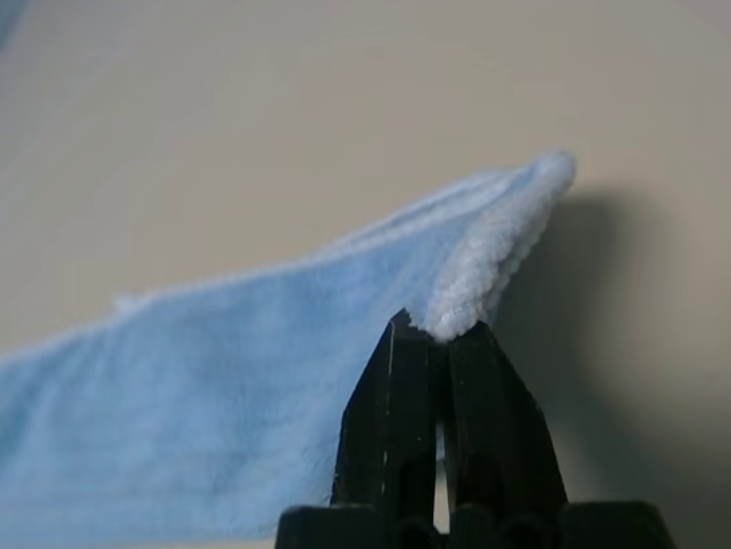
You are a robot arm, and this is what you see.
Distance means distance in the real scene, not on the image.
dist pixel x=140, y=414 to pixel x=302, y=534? about 0.183 meters
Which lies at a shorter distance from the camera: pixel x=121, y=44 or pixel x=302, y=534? pixel x=302, y=534
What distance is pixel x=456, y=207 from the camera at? about 0.174 meters
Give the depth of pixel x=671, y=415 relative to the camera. about 0.133 meters
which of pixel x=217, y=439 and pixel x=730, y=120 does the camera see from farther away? pixel x=217, y=439
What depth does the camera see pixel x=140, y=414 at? about 0.219 meters
